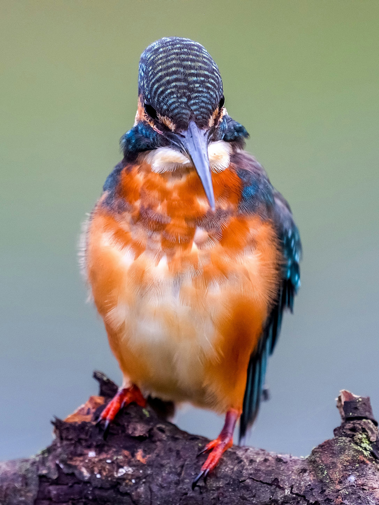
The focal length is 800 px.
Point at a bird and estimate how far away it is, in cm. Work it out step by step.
Position in the image: (189, 249)
Edge pixels: (177, 37), (204, 479)
Span in pixels = √((204 - 177)² + (479 - 37)²) = 443 px
Physical span ≈ 12.3 cm
Distance from the camera = focal length · physical span / span in pixels = 800 · 12.3 / 443 = 22.2 cm
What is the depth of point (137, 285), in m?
0.221
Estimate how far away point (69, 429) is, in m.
0.225
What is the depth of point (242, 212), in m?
0.221
